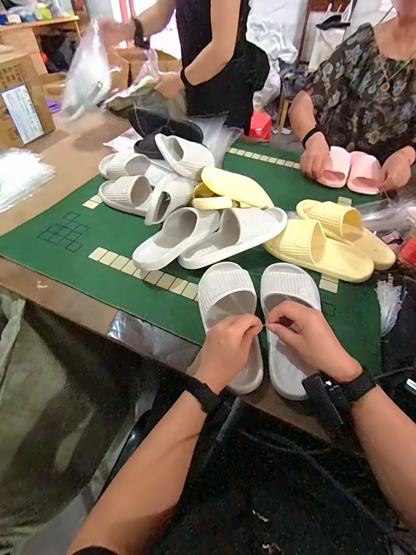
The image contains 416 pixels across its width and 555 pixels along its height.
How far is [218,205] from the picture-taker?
59.5 centimetres

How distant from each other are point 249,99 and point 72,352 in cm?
114.1

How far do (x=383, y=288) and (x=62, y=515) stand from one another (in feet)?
2.537

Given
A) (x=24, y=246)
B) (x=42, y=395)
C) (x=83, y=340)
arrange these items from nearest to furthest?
(x=42, y=395) < (x=24, y=246) < (x=83, y=340)

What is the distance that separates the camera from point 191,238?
60.6 cm

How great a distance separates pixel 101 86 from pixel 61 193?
397mm

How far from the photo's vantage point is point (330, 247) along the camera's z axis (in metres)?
0.614

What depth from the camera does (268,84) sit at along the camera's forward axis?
7.640 ft

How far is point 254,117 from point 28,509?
1.997 metres

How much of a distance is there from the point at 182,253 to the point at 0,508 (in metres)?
0.522

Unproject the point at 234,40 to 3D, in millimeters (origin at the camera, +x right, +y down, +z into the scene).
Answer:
(85, -749, 823)

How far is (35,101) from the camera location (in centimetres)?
94.4

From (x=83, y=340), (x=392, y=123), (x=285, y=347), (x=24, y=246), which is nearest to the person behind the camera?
(x=285, y=347)

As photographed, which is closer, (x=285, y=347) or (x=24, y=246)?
(x=285, y=347)

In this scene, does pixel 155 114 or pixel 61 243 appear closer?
pixel 61 243

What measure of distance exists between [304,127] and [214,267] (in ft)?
2.164

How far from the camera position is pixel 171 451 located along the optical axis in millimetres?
353

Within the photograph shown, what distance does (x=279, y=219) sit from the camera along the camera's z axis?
2.018 feet

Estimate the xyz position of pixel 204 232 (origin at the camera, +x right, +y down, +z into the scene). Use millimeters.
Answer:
(-9, -107, 619)

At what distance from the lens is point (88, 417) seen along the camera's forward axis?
2.062ft

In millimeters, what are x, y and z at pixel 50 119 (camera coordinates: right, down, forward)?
(-628, -629, 1035)

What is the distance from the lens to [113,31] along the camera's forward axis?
95.5 cm

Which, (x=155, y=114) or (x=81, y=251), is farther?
(x=155, y=114)
